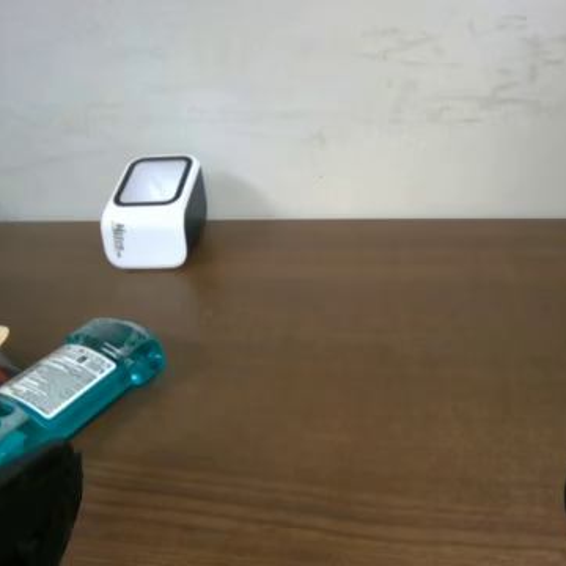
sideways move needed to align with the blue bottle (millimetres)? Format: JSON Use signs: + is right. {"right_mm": -175}
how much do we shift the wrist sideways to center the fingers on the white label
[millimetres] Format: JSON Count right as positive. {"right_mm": -174}
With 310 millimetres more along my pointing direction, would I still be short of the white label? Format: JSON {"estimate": false}
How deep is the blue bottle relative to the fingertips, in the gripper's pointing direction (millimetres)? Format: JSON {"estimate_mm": 179}
